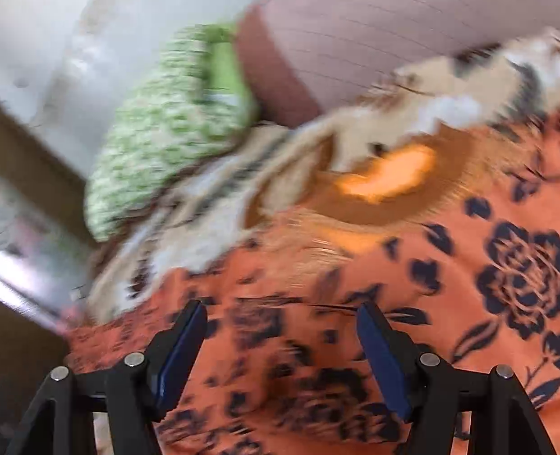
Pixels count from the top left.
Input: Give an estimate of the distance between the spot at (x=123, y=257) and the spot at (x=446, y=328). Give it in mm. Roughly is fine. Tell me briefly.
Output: approx 502 mm
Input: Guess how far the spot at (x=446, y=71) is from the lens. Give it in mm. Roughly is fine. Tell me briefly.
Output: The spot at (x=446, y=71) sits about 266 mm away.
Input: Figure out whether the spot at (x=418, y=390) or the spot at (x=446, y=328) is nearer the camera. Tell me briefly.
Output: That would be the spot at (x=418, y=390).
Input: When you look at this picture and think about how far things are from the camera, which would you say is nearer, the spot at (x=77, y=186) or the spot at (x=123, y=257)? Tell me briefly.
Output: The spot at (x=123, y=257).
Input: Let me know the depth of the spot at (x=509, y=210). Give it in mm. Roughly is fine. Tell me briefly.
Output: The camera is 133 mm from the spot at (x=509, y=210).
